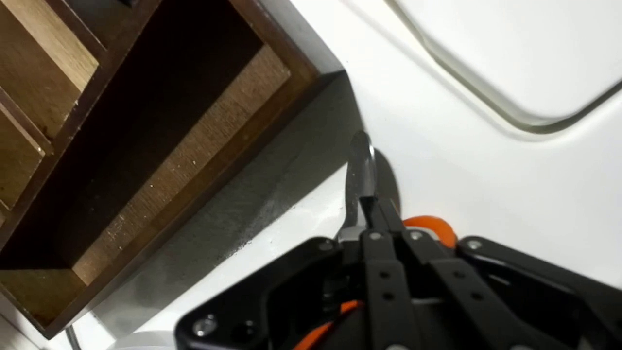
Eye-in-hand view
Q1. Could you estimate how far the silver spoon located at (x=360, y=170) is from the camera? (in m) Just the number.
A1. 0.178

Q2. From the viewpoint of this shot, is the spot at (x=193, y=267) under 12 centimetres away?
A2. no

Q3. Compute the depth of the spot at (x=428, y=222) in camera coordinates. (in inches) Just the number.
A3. 7.5

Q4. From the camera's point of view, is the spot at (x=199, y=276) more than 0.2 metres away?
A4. yes

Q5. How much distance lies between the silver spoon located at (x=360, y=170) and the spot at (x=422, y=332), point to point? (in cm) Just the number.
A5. 10.2

